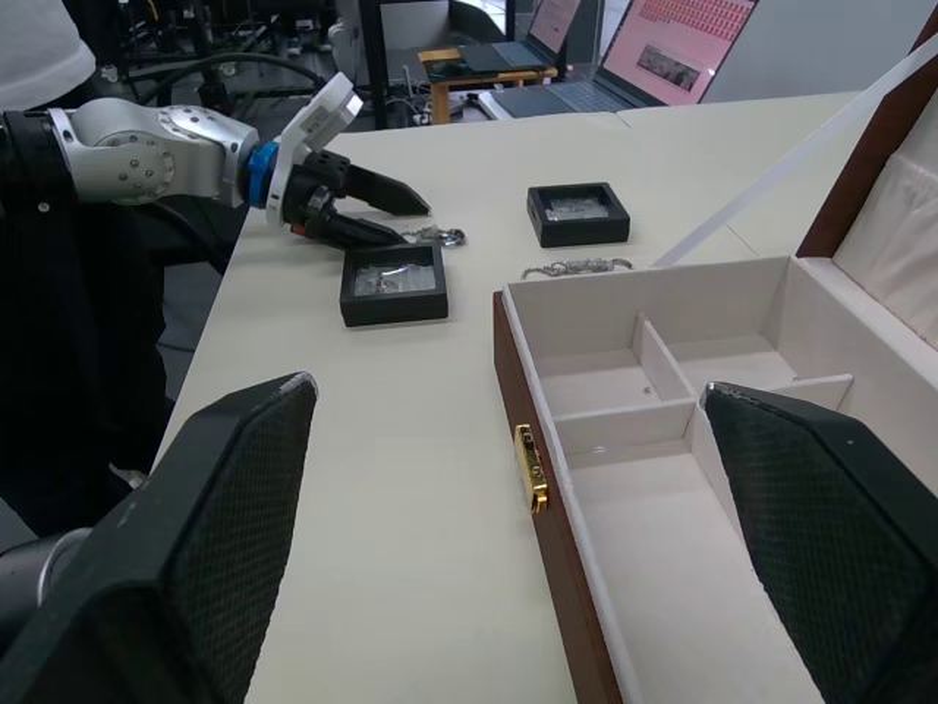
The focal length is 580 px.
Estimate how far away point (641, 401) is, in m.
0.303
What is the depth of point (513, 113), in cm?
108.6
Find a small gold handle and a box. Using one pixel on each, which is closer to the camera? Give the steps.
Small gold handle: pixel (525, 448), depth ≈ 22.6 cm
Box: pixel (601, 220), depth ≈ 43.7 cm
Comparison: 22.6 < 43.7
Answer: small gold handle
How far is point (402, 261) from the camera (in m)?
0.423
